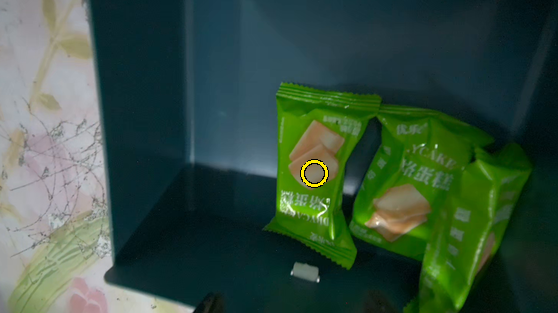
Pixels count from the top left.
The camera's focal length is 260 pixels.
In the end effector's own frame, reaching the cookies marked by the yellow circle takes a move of 0.011 m right, 0.023 m up and 0.054 m forward.
